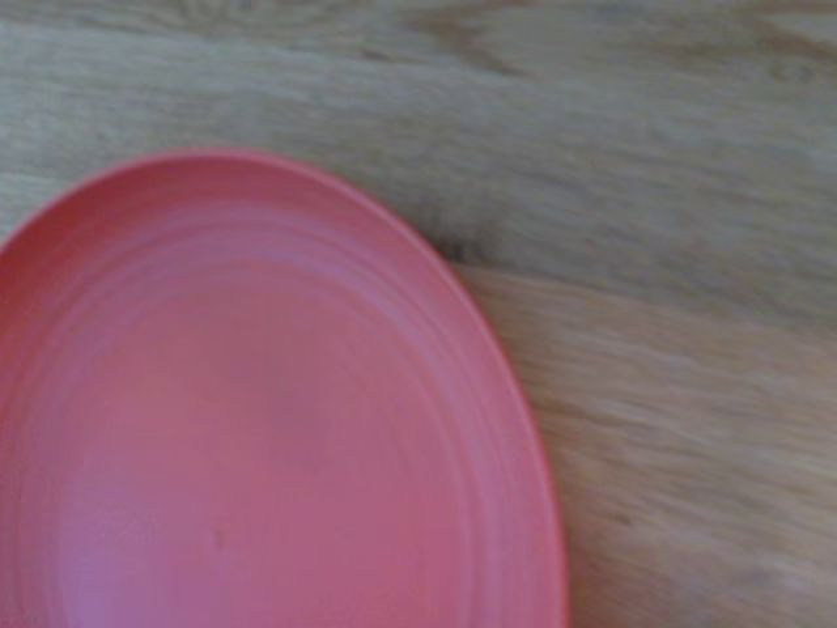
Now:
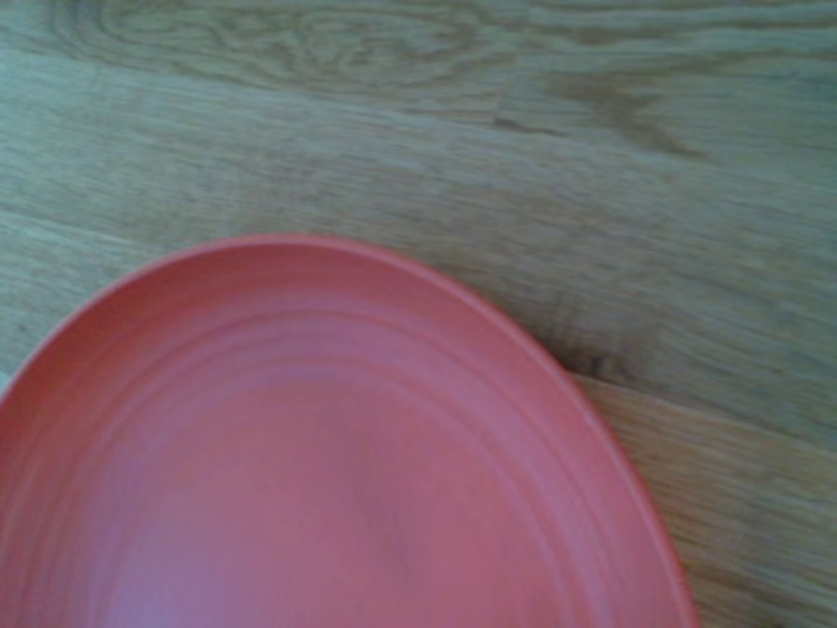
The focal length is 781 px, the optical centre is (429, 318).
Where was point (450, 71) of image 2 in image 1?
[324, 12]
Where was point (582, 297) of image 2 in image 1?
[443, 197]
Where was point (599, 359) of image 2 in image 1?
[461, 246]
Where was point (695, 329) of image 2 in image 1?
[529, 214]
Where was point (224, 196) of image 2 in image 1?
[135, 134]
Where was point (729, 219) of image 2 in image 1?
[551, 124]
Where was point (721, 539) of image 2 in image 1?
[554, 375]
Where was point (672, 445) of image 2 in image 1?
[516, 308]
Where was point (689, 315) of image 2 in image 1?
[525, 204]
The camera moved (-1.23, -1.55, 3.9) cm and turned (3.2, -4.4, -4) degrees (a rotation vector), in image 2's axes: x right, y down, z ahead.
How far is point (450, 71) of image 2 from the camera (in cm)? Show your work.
In image 1: (324, 12)
Lens distortion: small
Corrected for the turn = (324, 12) rotated by (-3.2, 4.4, 4) degrees = (405, 59)
Shift in x = 405 − 450 = -45 px
Pixels from centre = 405 − 429 = -24 px
Depth = (focal length × move right − pixels from centre × move ahead) / shift = (781 × (-1.23) − (-24) × 3.9) / (-45) = (-960.63 − (-93.6)) / (-45) = -867.03 / (-45) = 19.3 cm
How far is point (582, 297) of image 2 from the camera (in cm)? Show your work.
In image 1: (443, 197)
Lens distortion: small
Corrected for the turn = (443, 197) rotated by (-3.2, 4.4, 4) degrees = (510, 244)
Shift in x = 510 − 582 = -72 px
Pixels from centre = 510 − 429 = 81 px
Depth = (focal length × move right − pixels from centre × move ahead) / shift = (781 × (-1.23) − 81 × 3.9) / (-72) = (-960.63 − 315.9) / (-72) = -1276.53 / (-72) = 17.7 cm
